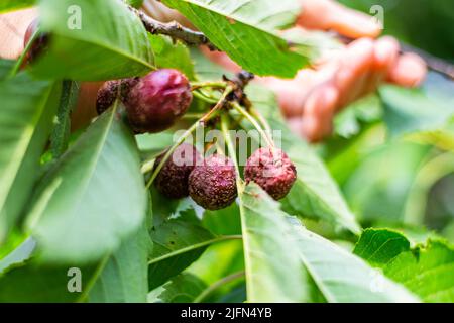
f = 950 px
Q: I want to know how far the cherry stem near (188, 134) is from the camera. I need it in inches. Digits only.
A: 10.5
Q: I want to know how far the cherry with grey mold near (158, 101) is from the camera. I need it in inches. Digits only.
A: 9.6
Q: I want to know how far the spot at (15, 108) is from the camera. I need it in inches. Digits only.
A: 8.8
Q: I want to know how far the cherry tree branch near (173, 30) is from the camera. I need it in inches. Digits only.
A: 11.0
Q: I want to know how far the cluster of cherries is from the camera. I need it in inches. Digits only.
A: 11.0
